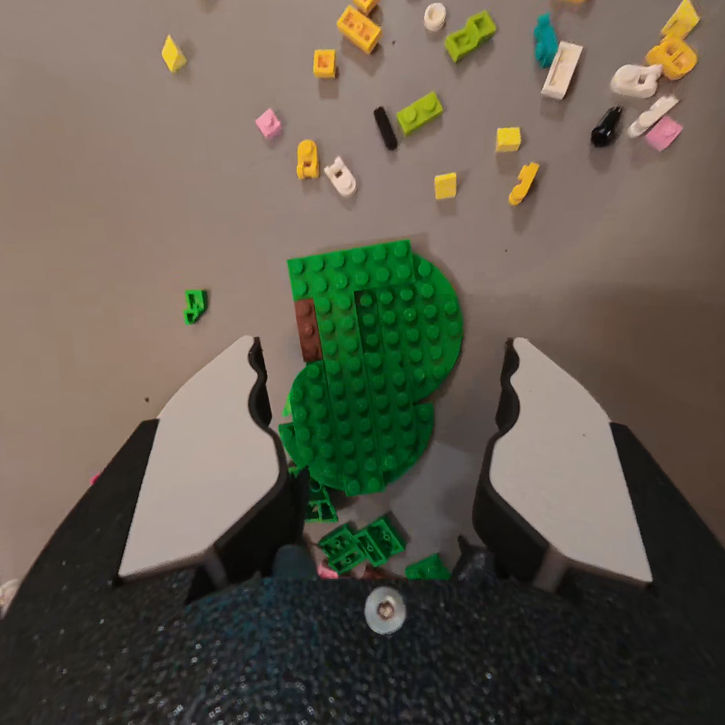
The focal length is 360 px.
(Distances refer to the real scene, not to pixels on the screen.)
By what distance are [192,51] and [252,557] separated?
195 millimetres

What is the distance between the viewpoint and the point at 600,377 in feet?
0.438

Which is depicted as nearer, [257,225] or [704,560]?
[704,560]

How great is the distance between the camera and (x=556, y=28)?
0.125 metres

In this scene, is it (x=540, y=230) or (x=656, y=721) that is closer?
(x=656, y=721)

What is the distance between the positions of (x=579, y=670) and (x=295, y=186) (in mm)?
165

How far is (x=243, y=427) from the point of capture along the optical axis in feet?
0.282

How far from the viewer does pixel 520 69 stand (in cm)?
13.0

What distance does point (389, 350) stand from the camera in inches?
5.60

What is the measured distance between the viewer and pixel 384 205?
0.145 meters

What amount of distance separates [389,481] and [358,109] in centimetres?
15.1

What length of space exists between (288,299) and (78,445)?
0.130 metres

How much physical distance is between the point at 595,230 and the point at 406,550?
0.150m

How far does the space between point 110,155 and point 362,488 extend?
0.184 metres

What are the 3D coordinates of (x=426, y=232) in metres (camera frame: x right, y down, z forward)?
(0.026, -0.052, 0.142)

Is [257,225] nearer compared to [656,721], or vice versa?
[656,721]

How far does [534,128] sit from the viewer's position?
131 millimetres

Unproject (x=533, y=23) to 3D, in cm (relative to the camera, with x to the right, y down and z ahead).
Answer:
(6.3, -12.5, 12.7)

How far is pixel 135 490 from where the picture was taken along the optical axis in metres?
0.072

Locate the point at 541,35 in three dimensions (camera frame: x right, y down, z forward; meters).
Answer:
(0.063, -0.115, 0.122)

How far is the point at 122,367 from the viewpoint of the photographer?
176mm
